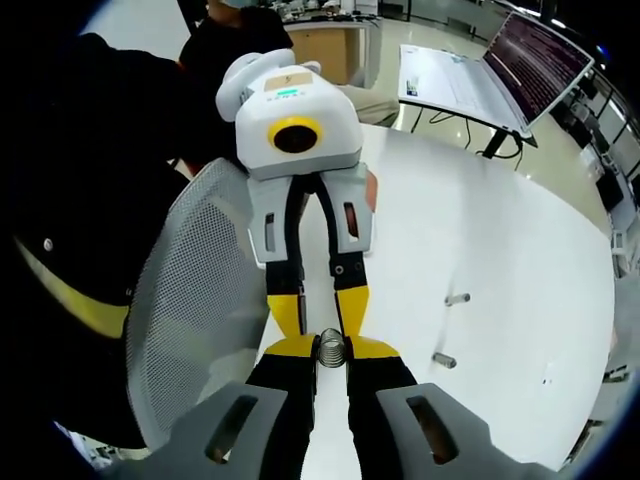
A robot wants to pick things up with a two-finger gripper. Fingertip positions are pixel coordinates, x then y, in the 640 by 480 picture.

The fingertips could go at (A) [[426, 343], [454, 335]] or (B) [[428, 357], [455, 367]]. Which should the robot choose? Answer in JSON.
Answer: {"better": "B", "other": "misses"}

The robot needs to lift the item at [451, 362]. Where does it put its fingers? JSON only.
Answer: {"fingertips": [[426, 358], [458, 360]]}

